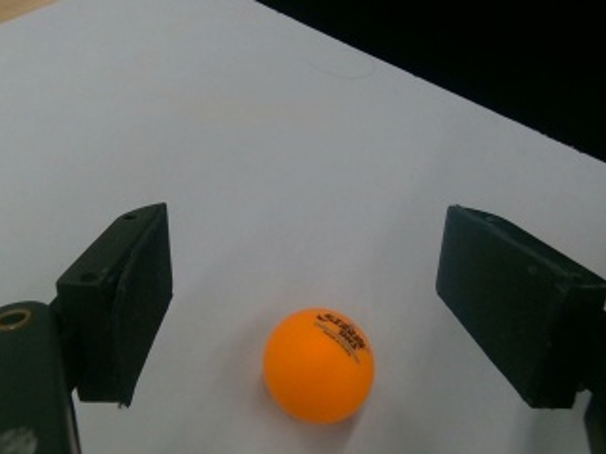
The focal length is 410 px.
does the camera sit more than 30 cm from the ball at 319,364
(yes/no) No.
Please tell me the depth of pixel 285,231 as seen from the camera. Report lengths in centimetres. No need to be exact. Approximately 21 cm.
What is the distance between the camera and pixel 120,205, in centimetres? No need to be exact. Approximately 20 cm.
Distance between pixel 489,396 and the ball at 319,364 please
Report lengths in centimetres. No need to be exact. Approximately 9 cm.
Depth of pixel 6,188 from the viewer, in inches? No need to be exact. Approximately 7 in.
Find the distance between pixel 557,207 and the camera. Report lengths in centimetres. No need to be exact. Approximately 26 cm.
